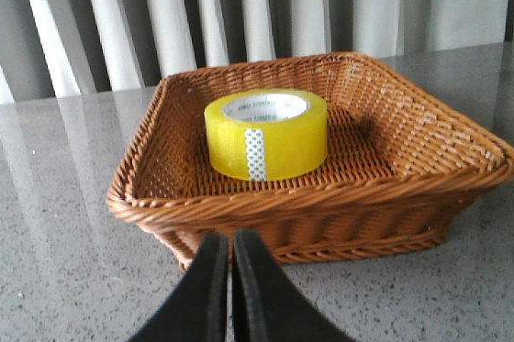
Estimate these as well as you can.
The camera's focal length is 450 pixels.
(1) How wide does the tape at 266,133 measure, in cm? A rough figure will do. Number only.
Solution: 11
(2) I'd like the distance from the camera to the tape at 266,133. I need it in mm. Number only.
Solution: 366
